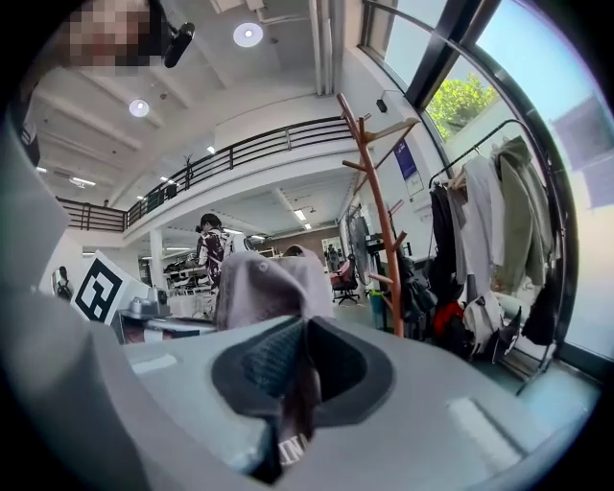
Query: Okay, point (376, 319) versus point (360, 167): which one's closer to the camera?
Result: point (360, 167)
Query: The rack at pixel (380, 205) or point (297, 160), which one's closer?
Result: rack at pixel (380, 205)
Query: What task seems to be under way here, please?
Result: The gripper seems to be handling a piece of clothing or cloth, perhaps to hang it up, though the exact goal isn't certain.
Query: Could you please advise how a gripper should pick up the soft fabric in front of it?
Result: Pinch a fold of the fabric gently between the jaws and lift it slowly so that it doesn't snag or slip.
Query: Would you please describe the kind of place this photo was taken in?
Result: It looks like a bright, high-ceilinged indoor workspace with a railed upper level and large windows.
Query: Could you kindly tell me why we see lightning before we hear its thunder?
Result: Light travels through air far faster than sound does, so the flash reaches us first.
